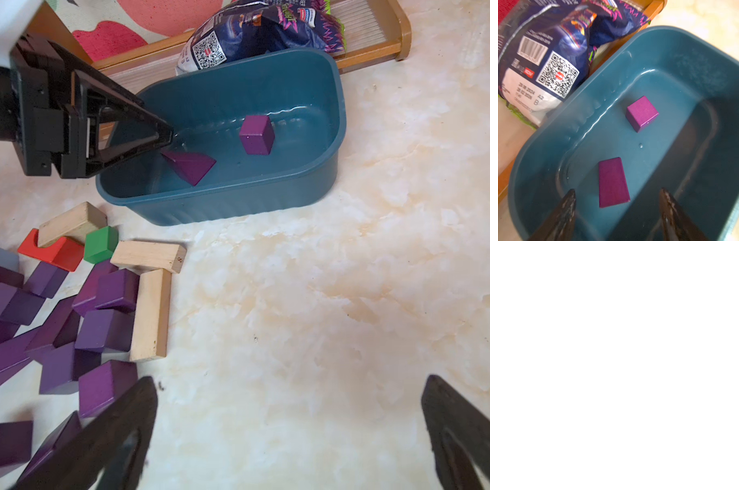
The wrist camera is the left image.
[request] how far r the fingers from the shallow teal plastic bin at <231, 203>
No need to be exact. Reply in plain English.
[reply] Straight-line range from the fingertips to the shallow teal plastic bin at <231, 203>: 19 cm.
